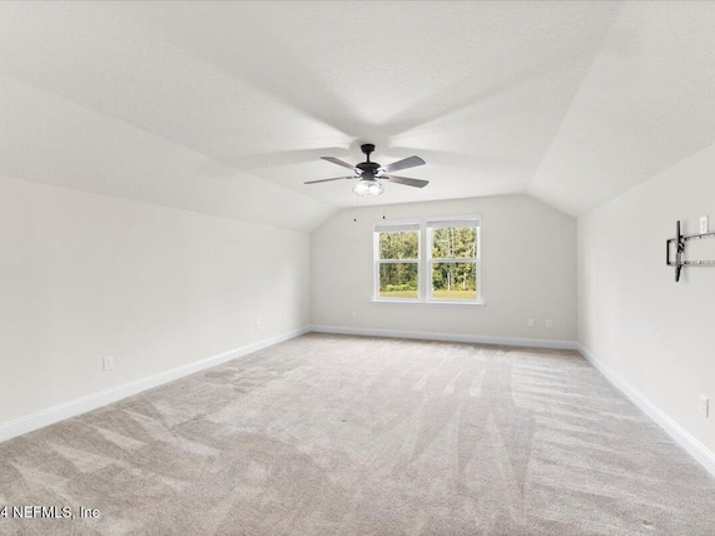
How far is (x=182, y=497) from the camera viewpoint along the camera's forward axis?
2.05 m

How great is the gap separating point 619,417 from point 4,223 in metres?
5.29

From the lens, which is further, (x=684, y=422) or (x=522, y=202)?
(x=522, y=202)

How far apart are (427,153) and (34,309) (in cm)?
378

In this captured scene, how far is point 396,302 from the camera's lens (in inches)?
259

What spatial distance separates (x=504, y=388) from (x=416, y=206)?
3.60 m

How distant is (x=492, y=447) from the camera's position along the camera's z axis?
8.47 feet

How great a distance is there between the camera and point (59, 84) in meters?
2.22

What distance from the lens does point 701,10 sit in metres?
1.45

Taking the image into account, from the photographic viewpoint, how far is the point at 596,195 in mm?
4126

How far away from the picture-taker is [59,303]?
3143 millimetres

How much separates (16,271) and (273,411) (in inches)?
92.9

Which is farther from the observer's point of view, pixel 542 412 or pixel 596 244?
pixel 596 244

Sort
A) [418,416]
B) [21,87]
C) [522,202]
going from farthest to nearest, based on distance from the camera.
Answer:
[522,202] > [418,416] > [21,87]

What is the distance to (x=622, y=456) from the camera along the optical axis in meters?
2.44

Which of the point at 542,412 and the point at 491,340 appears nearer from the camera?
the point at 542,412

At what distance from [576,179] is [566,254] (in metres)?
1.96

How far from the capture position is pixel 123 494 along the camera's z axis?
6.86 ft

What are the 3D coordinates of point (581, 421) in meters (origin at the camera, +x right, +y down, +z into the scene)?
(1.90, 1.30, 3.00)

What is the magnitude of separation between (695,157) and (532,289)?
350 centimetres

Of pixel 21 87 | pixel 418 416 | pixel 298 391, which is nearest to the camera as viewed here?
pixel 21 87

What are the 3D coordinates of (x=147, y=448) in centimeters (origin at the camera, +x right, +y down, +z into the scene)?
(-152, 131, 261)

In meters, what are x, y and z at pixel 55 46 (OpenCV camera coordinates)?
(-1.56, -1.14, 1.87)
